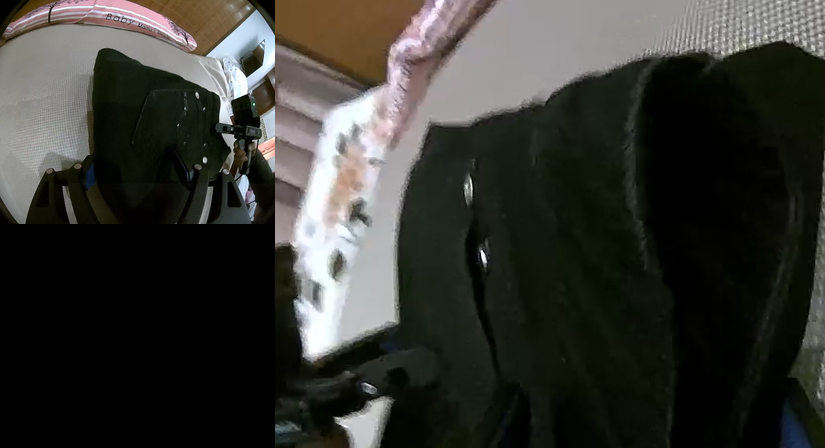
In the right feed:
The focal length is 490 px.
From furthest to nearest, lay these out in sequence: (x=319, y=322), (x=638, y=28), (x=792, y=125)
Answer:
1. (x=319, y=322)
2. (x=638, y=28)
3. (x=792, y=125)

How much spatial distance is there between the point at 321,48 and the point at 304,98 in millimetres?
147

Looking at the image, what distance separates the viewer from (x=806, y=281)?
10.7 cm

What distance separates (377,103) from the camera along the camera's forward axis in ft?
3.016

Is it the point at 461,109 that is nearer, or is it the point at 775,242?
the point at 775,242

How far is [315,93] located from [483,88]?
101.7cm

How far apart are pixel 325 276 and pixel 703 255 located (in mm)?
849

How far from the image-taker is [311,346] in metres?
0.818

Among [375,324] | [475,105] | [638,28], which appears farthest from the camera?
[375,324]

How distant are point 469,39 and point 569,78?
1.246ft

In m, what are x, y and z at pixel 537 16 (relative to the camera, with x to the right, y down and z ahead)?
(-0.017, -0.177, 0.397)

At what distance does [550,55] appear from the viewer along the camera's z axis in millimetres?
328

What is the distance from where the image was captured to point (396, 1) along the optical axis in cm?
91.9

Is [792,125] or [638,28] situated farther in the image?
[638,28]

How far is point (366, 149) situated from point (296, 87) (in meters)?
0.547

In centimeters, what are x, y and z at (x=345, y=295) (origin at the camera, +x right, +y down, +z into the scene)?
(-35.5, 11.5, 78.9)

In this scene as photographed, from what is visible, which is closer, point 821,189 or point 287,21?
point 821,189

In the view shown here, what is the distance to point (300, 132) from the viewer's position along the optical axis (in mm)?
1212

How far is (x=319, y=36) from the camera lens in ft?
3.590

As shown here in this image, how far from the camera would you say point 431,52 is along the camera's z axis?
2.271 feet

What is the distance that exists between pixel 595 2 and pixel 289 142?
46.24 inches

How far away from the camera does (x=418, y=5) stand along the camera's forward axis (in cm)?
92.4

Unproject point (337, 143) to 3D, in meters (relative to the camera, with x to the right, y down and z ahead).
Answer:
(-0.479, -0.183, 1.017)
